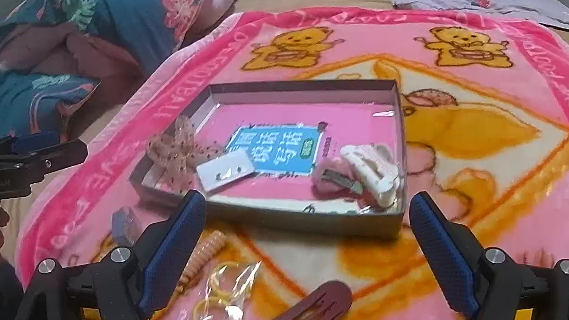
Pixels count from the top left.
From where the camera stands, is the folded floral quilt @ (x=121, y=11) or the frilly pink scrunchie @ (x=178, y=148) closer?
The frilly pink scrunchie.
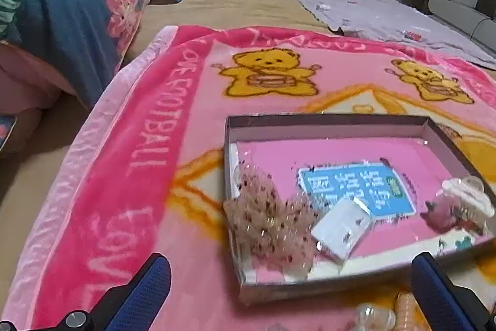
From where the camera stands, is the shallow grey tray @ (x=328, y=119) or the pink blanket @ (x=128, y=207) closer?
The pink blanket.
